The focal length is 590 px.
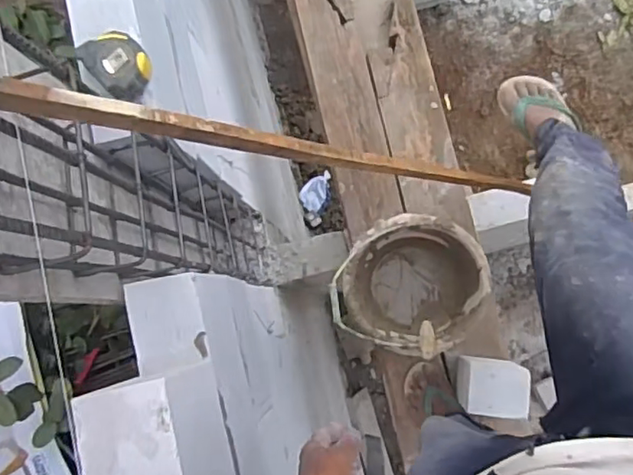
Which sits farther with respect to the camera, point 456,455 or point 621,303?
point 456,455

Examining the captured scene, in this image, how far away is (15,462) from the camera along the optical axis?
1.88 metres

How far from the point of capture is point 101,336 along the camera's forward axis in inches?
82.49

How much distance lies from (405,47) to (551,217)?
93.4 centimetres

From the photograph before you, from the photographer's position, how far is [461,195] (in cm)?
146.1

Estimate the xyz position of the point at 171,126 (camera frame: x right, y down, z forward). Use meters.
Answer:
(-0.132, -0.101, 0.535)

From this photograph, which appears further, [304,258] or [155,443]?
[304,258]

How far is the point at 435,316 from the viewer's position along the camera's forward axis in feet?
4.54

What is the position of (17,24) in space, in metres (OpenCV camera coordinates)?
(-1.059, -0.756, 2.090)

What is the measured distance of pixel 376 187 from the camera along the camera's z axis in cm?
149.6

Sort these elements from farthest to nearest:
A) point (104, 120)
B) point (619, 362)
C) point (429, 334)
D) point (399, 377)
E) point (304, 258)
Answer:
point (304, 258), point (399, 377), point (429, 334), point (619, 362), point (104, 120)

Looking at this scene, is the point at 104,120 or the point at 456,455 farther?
the point at 456,455

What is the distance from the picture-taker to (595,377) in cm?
57.5

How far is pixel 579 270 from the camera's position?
2.133 ft

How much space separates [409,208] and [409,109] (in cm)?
25.2

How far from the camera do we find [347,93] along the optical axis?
152.8cm

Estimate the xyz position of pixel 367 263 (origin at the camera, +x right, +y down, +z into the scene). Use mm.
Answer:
(115, 60, 1353)

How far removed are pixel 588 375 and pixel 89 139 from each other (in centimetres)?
71.3

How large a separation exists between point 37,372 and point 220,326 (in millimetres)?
1275

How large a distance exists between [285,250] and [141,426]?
108.1cm

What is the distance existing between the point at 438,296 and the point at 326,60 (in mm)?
665

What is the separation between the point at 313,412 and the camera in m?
1.82

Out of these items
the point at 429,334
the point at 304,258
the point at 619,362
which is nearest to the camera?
the point at 619,362
